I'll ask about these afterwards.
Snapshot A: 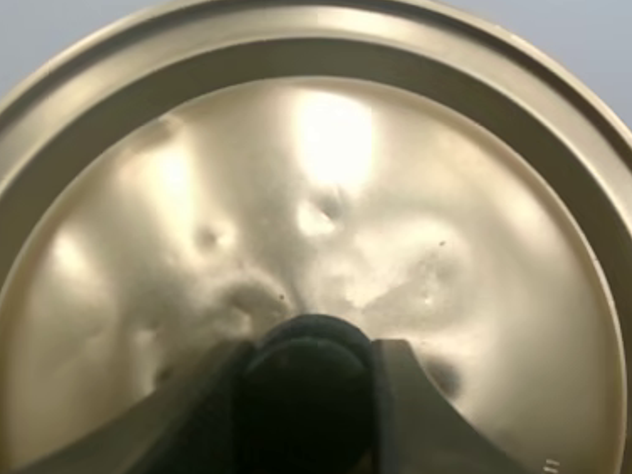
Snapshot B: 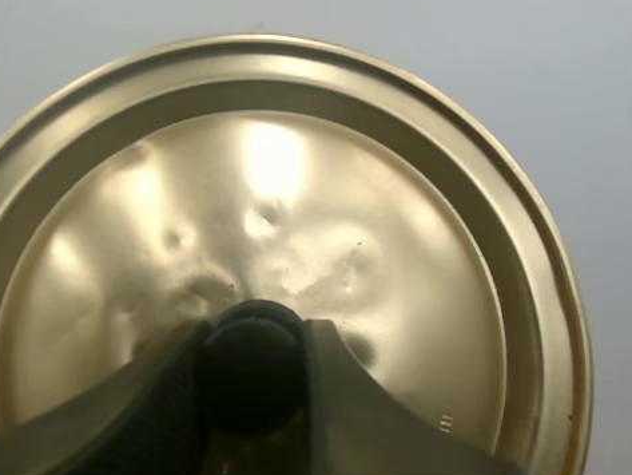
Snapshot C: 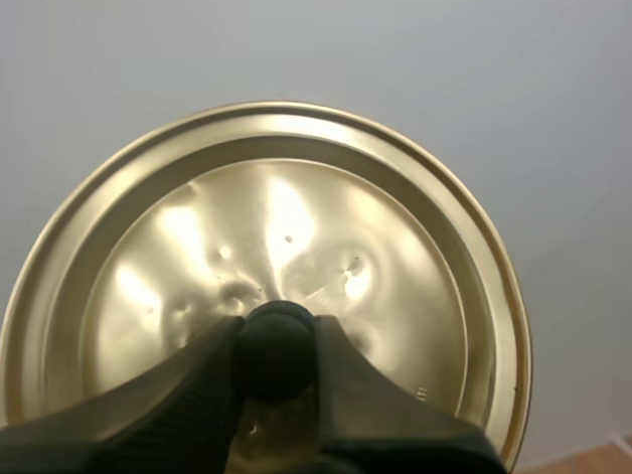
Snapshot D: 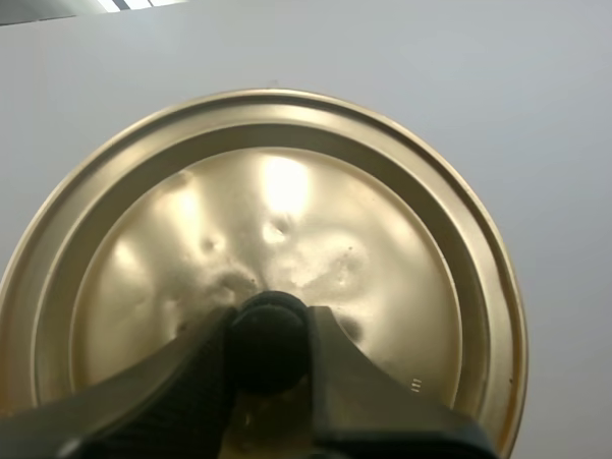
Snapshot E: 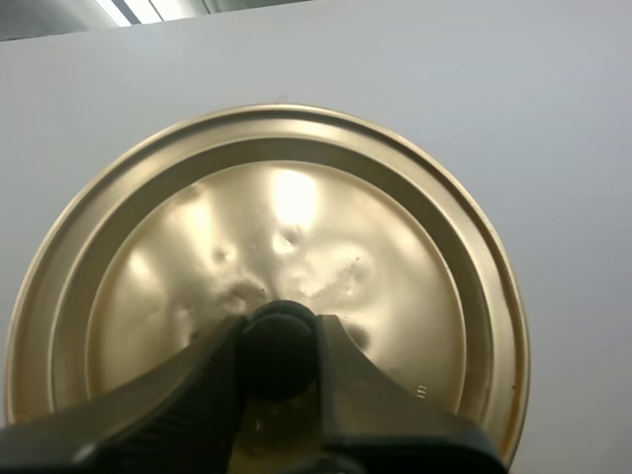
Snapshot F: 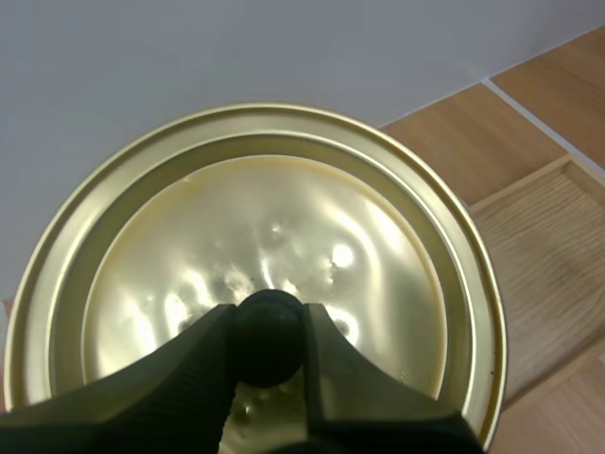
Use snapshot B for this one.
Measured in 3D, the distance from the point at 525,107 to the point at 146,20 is 24.3 cm.
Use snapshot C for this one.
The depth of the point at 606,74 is 35.3 cm.
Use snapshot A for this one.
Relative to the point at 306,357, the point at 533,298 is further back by 3.3 cm.
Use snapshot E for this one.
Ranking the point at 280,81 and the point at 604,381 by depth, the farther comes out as the point at 280,81.
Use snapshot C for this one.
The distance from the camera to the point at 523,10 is 31.4 cm.
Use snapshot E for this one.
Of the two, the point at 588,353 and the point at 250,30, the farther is the point at 250,30.
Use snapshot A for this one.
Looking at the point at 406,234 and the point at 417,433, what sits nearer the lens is the point at 417,433.
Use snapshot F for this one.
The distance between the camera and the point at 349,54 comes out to 32.7 cm.
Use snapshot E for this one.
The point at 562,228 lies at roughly 27.4 cm from the camera.
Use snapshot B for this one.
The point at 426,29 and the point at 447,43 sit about 1.5 cm from each other.
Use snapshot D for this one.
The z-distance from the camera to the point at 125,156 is 15.5 cm.
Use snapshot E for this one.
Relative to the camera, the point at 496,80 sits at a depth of 31.4 cm.
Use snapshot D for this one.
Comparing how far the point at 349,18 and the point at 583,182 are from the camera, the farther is the point at 349,18.
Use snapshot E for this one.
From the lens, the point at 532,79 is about 31.1 cm away.
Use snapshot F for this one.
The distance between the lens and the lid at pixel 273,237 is 15.3 cm.
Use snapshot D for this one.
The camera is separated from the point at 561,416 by 23.7 cm.
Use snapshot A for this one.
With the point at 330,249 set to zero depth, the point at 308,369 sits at -3.4 cm.
